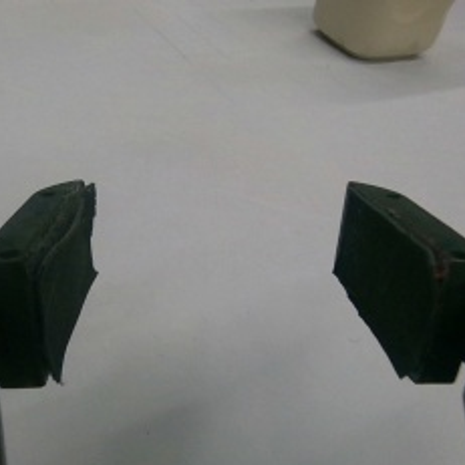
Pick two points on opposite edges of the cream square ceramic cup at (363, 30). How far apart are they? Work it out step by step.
Real span ≈ 8.8 cm
Endpoints: (321, 30), (439, 30)
Apparent span = 439 - 321 = 118 px
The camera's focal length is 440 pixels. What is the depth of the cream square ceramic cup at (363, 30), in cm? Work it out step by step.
Depth = focal length × real span / apparent span = 440 × 8.8 / 118 = 32.8 cm
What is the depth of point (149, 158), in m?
0.220
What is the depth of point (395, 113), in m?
0.282
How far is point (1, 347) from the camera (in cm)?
7.6
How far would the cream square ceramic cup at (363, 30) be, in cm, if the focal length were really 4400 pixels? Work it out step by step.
Depth = focal length × real span / apparent span = 4400 × 8.8 / 118 = 328.1 cm
